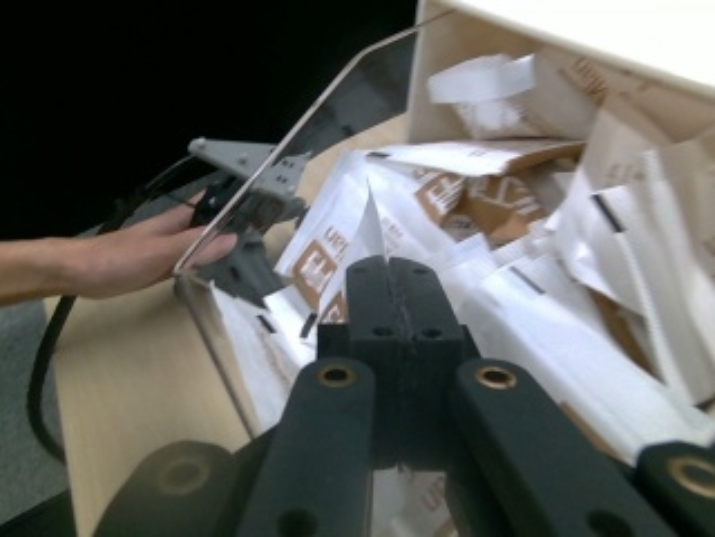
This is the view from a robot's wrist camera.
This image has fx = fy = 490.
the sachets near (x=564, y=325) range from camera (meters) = 0.106
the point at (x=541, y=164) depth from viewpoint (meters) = 0.146
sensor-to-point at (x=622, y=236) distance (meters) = 0.107
